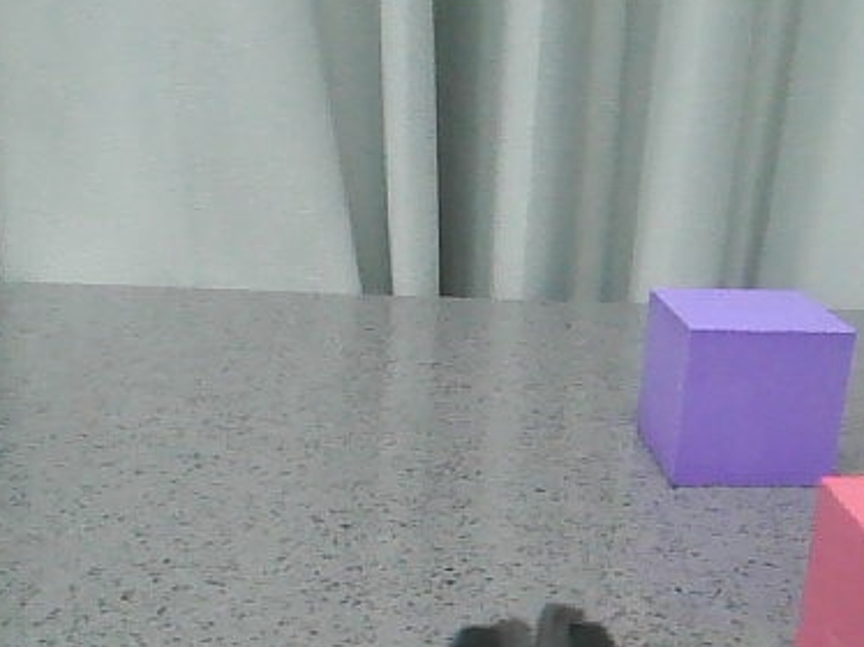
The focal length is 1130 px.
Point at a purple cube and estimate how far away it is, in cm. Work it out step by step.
Location: (745, 377)
Endpoints: (643, 387), (846, 387)
Size in the image = 846 - 643 = 203 px
Physical size ≈ 7.8 cm
Depth = focal length * physical size / size in the image = 1130 * 7.8 / 203 = 43.4 cm
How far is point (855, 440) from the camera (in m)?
0.469
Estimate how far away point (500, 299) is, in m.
0.675
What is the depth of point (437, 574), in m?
0.340
